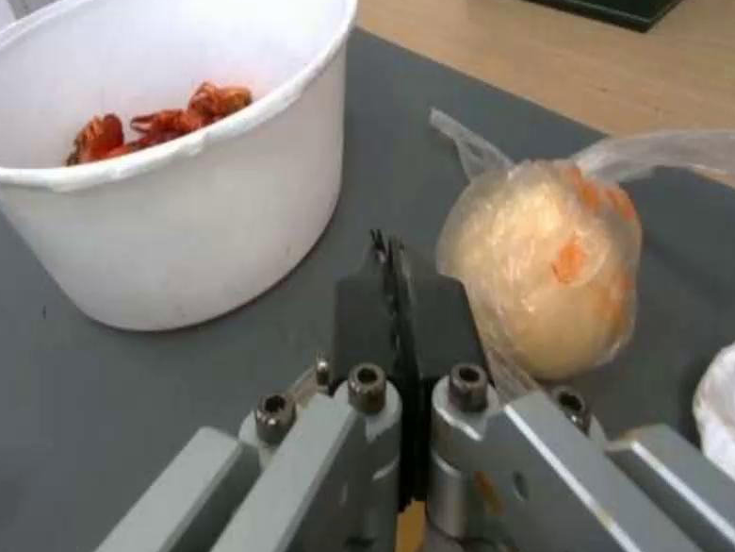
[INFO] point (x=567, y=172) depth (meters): 0.205
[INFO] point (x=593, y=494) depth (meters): 0.064
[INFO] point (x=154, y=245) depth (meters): 0.207
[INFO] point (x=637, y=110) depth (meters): 0.342
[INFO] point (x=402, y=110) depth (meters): 0.372
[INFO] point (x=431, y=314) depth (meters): 0.111
